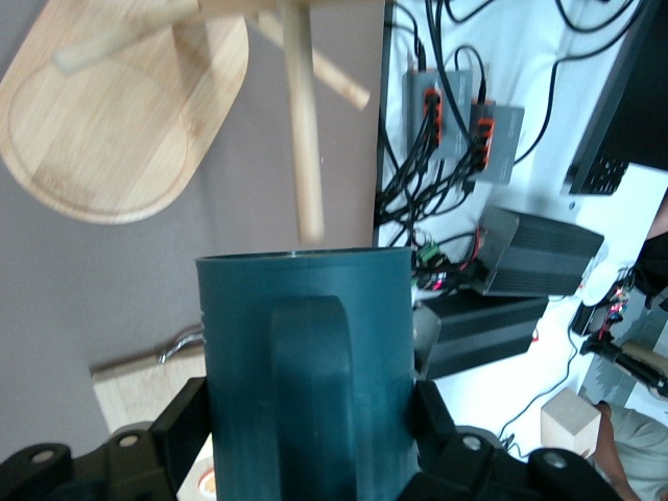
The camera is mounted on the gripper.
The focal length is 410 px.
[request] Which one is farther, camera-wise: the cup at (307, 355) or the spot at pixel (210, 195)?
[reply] the spot at pixel (210, 195)
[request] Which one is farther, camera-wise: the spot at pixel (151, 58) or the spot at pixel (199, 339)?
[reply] the spot at pixel (199, 339)
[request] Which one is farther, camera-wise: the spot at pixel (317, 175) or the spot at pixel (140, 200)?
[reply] the spot at pixel (140, 200)
